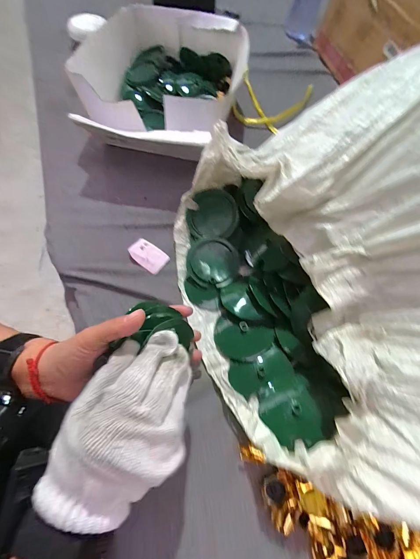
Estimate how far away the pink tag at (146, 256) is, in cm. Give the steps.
Opposite edges: (131, 245), (163, 267)
Physical size: about 5.8 cm
Size in pixels = sqrt((163 - 131)^2 + (267 - 245)^2) = 39 px
Focal length: about 260 px
Distance = focal length * physical size / size in pixels = 260 * 5.8 / 39 = 38.7 cm
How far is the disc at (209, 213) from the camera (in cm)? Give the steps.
Opposite edges: (185, 213), (239, 213)
Physical size: about 7.9 cm
Size in pixels = 239 - 185 = 54 px
Distance = focal length * physical size / size in pixels = 260 * 7.9 / 54 = 38.0 cm
